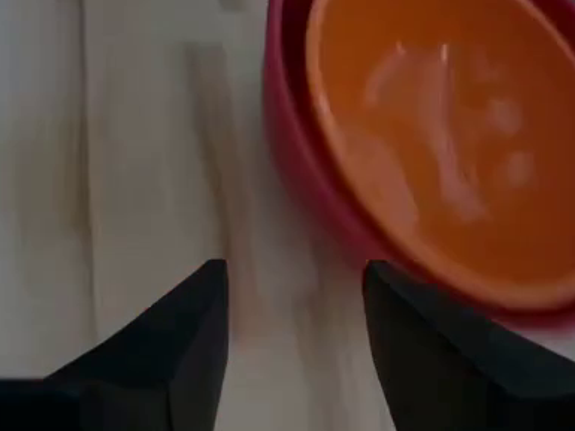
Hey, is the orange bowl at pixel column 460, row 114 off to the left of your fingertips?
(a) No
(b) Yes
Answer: a
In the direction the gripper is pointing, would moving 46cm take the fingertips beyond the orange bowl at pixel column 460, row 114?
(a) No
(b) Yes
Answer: b
